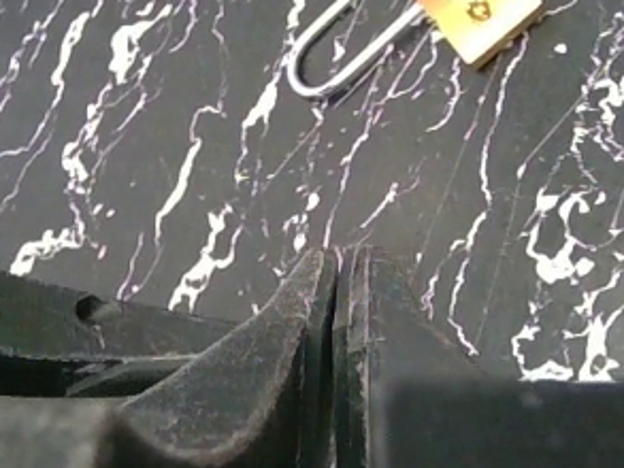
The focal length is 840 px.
Q: Please report the distance between the lens and pixel [358, 115].
A: 432 mm
Q: how much farther is pixel [209, 184] compared to pixel [605, 439]
A: 444 mm
Q: distance from camera to pixel [50, 256]?
A: 535 mm
Q: Q: distance between pixel [267, 81] and pixel [290, 86]?
A: 18 mm
Q: Give the depth of pixel [573, 273] relative to the camera.
A: 356 mm
Q: What distance is pixel [290, 86] from the camera at?
A: 459 mm
